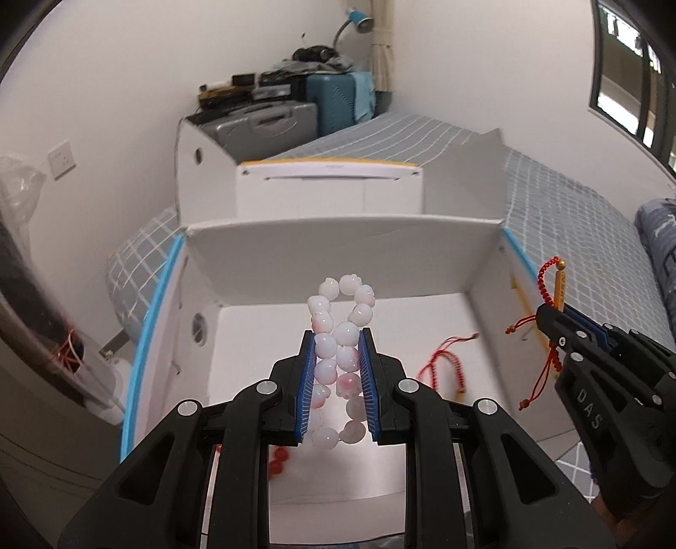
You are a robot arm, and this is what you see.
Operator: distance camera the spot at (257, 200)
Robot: The spot at (257, 200) appears at a camera distance of 42.3 cm.
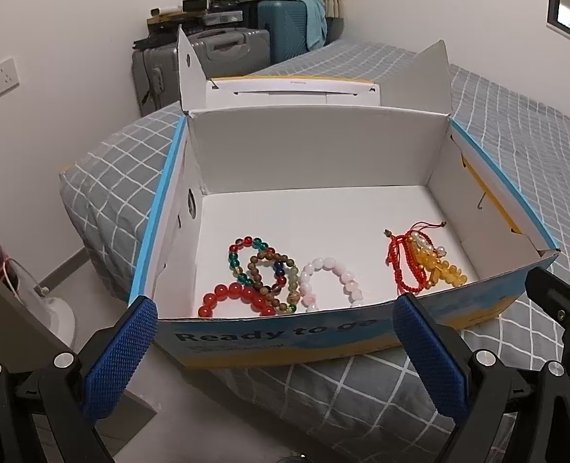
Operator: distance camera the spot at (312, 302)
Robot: The spot at (312, 302) appears at a camera distance of 27.4 cm.
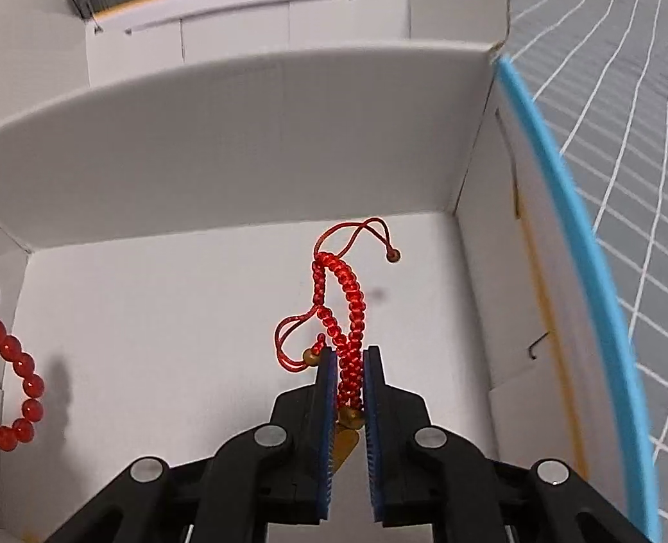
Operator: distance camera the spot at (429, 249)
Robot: The spot at (429, 249) appears at a camera distance of 23.0 cm.
